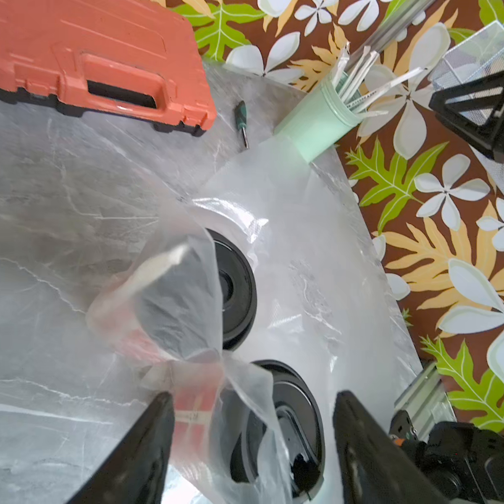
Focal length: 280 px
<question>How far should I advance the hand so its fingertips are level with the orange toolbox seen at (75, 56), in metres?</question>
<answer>0.319 metres along the approach axis.</answer>
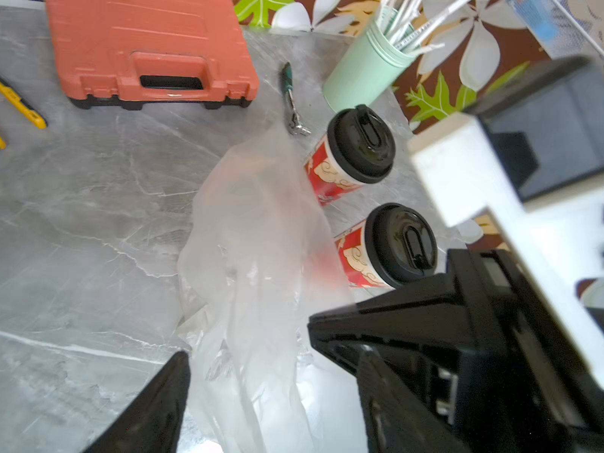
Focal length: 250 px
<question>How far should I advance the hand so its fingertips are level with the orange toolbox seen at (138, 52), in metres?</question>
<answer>0.339 metres along the approach axis.</answer>
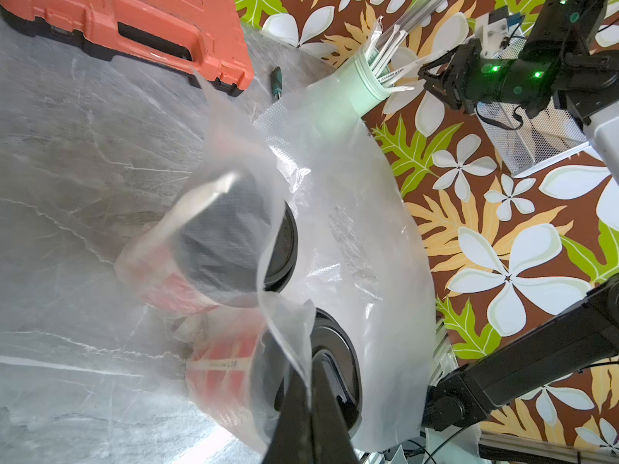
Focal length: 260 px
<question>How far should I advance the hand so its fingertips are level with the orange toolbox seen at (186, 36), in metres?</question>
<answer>0.359 metres along the approach axis.</answer>
